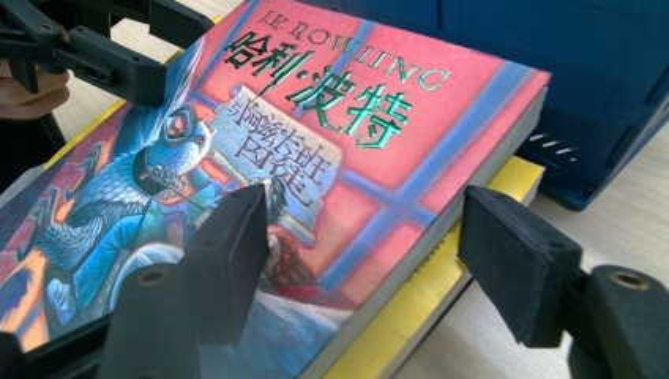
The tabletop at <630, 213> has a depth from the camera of 14.7 centimeters.
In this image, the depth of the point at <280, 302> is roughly 8.4 centimeters.
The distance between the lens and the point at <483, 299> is 14.7 centimeters.
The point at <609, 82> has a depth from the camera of 11.3 centimeters.
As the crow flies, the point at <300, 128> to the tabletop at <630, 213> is 14.7 centimeters.
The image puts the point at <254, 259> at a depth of 8.1 centimeters.
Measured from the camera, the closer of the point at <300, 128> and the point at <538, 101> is the point at <538, 101>.
